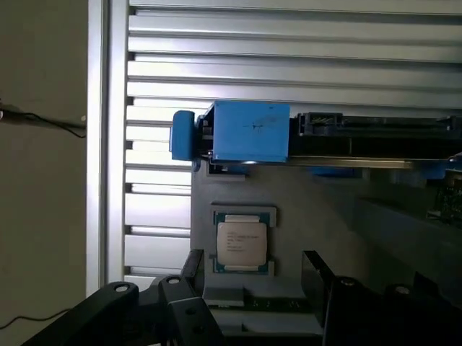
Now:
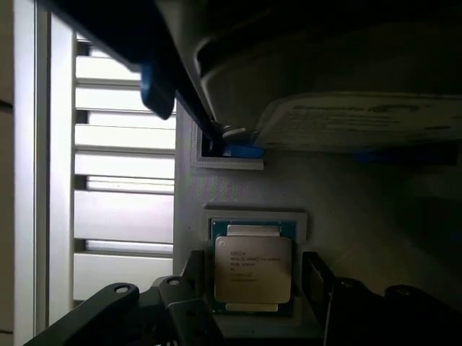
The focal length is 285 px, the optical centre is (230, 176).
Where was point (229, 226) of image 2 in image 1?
[226, 216]
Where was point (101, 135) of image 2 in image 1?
[142, 157]
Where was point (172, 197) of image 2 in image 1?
[189, 197]
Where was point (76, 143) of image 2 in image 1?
[126, 162]
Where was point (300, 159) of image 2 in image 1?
[273, 172]
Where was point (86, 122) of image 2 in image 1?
[132, 148]
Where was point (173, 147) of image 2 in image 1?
[190, 165]
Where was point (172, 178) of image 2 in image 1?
[189, 185]
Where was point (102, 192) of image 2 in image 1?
[143, 194]
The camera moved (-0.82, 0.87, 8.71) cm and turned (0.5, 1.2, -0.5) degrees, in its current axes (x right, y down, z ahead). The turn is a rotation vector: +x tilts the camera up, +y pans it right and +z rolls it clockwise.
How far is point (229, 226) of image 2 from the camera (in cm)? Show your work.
Match in image 1: (226, 216)
Lens distortion: small
Corrected for the turn = (226, 216) rotated by (-0.5, -1.2, 0.5) degrees = (220, 218)
Parallax in x = 220 - 229 = -9 px, too small to triangulate
Depth: about 15.4 cm
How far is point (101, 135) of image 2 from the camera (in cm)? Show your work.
Match in image 1: (142, 157)
Lens distortion: small
Corrected for the turn = (142, 157) rotated by (-0.5, -1.2, 0.5) degrees = (136, 159)
Parallax in x = 136 - 101 = 35 px
Pixels from centre = 136 - 230 = -94 px
Depth = (focal length * move right - pixels from centre * move ahead) / parallax = (285 * (-0.82) - (-94) * 8.71) / 35 = (-233.7 - (-818.74)) / 35 = 585.04 / 35 = 16.7 cm
